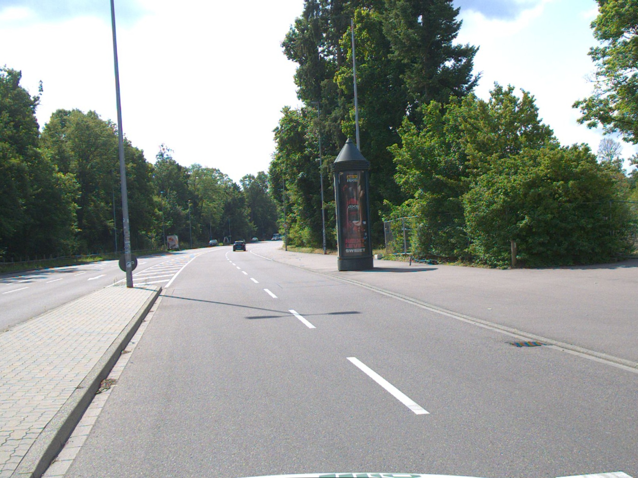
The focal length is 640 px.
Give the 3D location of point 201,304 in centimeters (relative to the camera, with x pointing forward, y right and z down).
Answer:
(1661, -302, 160)

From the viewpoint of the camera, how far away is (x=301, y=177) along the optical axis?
204ft

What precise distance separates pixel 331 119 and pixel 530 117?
919 inches

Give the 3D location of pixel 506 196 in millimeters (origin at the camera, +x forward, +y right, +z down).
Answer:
(22619, 6637, -1447)

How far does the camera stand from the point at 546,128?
81.3 feet

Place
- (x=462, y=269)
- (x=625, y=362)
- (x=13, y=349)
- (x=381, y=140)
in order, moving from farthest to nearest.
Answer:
(x=381, y=140), (x=462, y=269), (x=13, y=349), (x=625, y=362)

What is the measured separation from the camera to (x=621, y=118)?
1902 inches

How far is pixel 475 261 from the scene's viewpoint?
25.3 m

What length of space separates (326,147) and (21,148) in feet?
80.8

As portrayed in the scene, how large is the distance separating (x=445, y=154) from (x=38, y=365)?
23.6 metres

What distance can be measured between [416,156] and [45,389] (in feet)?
77.2

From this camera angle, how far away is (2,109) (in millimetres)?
51475

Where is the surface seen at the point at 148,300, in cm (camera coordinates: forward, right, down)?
(1702, -448, 152)

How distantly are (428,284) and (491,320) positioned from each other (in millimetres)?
7096

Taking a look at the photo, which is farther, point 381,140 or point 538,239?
point 381,140

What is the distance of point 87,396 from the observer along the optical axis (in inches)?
245

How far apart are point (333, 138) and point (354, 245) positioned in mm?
24756

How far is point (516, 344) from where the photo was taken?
30.9 feet

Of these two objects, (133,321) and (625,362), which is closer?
(625,362)

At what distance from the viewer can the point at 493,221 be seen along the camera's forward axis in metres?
23.2

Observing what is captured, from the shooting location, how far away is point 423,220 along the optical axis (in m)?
29.7

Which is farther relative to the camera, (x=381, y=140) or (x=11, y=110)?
(x=11, y=110)

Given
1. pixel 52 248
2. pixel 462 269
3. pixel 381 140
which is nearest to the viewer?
pixel 462 269
